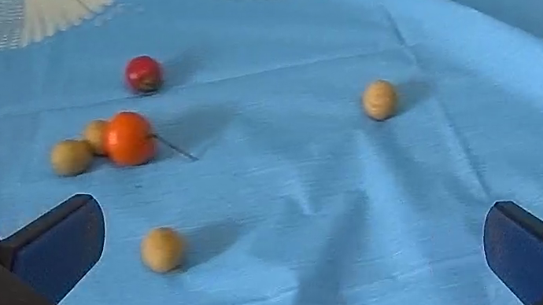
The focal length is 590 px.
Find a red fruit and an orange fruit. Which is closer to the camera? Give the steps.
Red fruit: pixel (142, 71), depth ≈ 45.7 cm
Orange fruit: pixel (128, 135), depth ≈ 39.1 cm
Comparison: 39.1 < 45.7
Answer: orange fruit
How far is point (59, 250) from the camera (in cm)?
10.5
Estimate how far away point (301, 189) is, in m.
0.371
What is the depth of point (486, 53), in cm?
45.0
